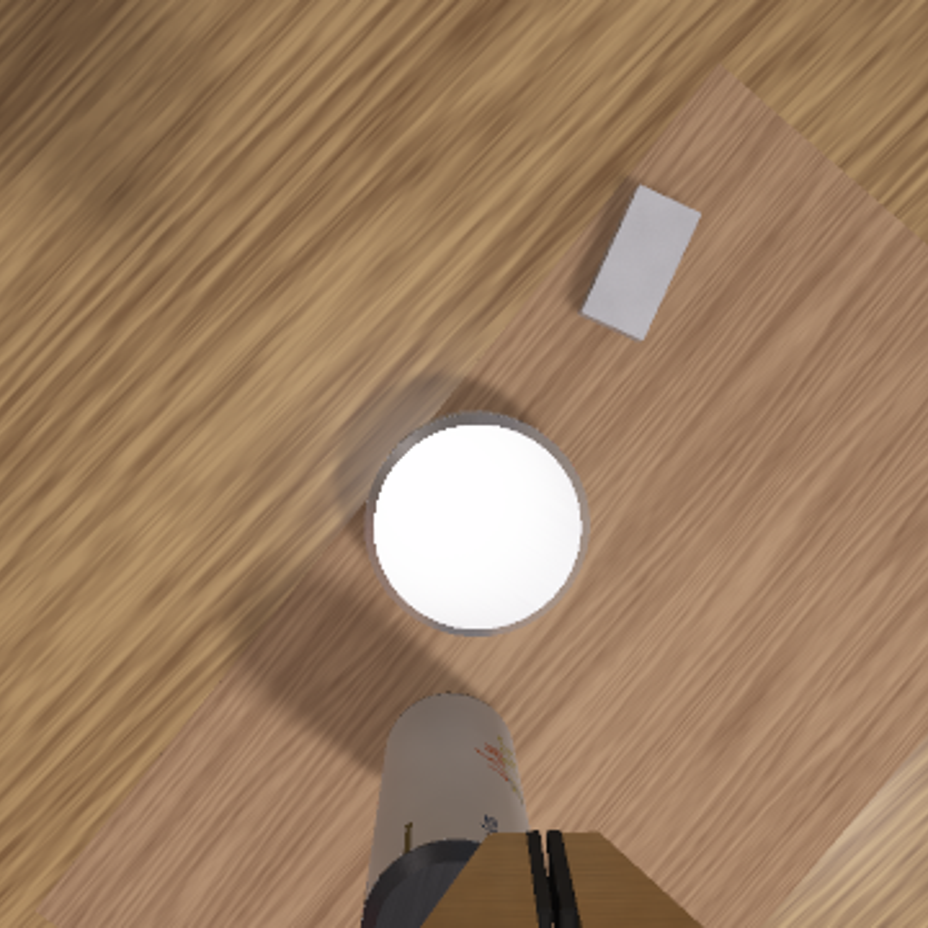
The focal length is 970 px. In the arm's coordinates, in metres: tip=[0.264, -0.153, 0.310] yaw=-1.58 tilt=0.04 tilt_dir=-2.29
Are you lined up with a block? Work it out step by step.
Block: pixel (638, 264)
Where the gripper would land: (482, 568)
Gap right in the image ≈ 0.063 m
Gap up in the image ≈ 0.114 m
Image right, in the arm's axes = (cos(yaw), sin(yaw)) = (cos(-1.58), sin(-1.58)) = (-0.009, -1.000)
Image up, in the arm's axes = (-sin(yaw), cos(yaw)) = (1.000, -0.009)
Move = gap right × image right + gap up × image up = 0.063 × (-0.009, -1.000) + 0.114 × (1.000, -0.009) = (0.113, -0.064) m
New position = tip + move = (0.264, -0.153) + (0.113, -0.064) = (0.377, -0.217) m
Length of the move = √(0.113² + (-0.064)²) = 0.130 m
Lined up (within 0.02 m)? 0.130 ≥ 0.02, so no
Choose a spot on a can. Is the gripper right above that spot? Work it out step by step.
Can: pixel (475, 524)
Where the gripper would land: (482, 568)
Gap right in the image ≈ -0.002 m
Gap up in the image ≈ 0.017 m
Image right, in the arm's axes = (cos(yaw), sin(yaw)) = (cos(-1.58), sin(-1.58)) = (-0.009, -1.000)
Image up, in the arm's axes = (-sin(yaw), cos(yaw)) = (1.000, -0.009)
Move = gap right × image right + gap up × image up = -0.002 × (-0.009, -1.000) + 0.017 × (1.000, -0.009) = (0.017, 0.002) m
New position = tip + move = (0.264, -0.153) + (0.017, 0.002) = (0.281, -0.151) m
Length of the move = √(0.017² + 0.002²) = 0.017 m
Lined up (within 0.02 m)? 0.017 < 0.02, so yes
